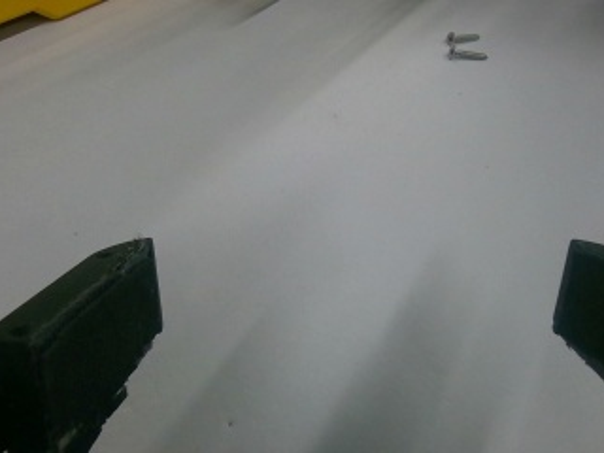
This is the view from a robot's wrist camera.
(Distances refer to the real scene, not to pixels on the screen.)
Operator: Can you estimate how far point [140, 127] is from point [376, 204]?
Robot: 10.5 centimeters
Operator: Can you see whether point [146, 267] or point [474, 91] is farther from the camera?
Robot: Point [474, 91]
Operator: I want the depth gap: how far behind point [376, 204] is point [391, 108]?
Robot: 3.4 centimeters
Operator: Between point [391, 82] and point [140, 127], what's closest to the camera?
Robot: Point [140, 127]
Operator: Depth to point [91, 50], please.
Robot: 20.1 centimeters
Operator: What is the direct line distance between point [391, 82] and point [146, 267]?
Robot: 17.5 centimeters
